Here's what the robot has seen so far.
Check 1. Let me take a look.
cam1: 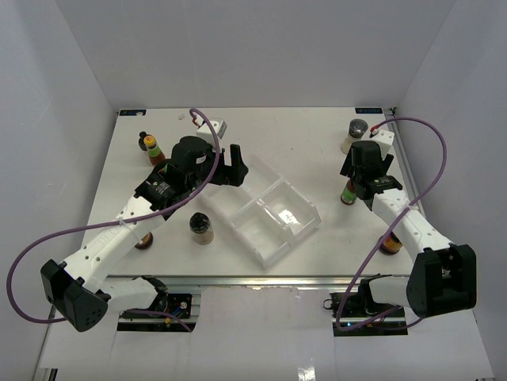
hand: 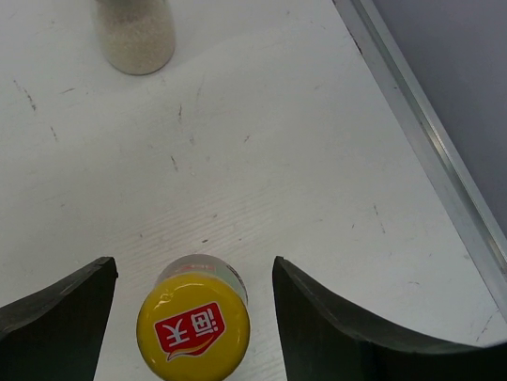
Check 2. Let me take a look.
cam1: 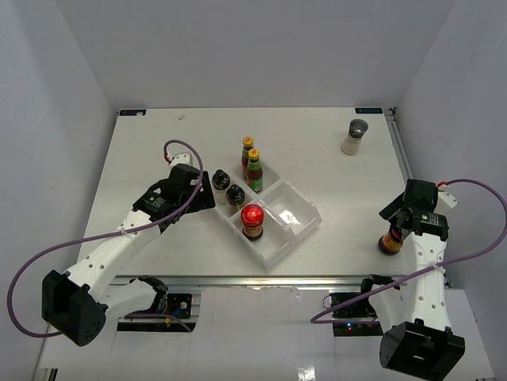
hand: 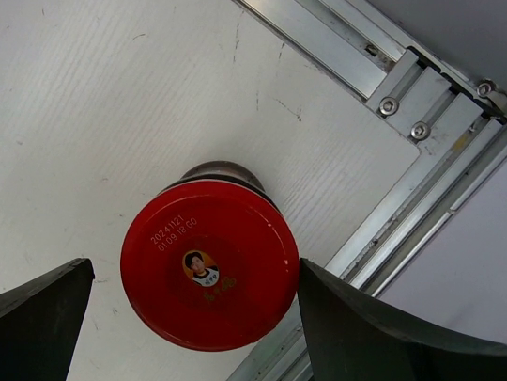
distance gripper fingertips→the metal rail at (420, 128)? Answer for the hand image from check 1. 10.7 inches
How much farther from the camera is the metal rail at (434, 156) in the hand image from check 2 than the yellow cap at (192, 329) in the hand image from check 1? 6.2 inches
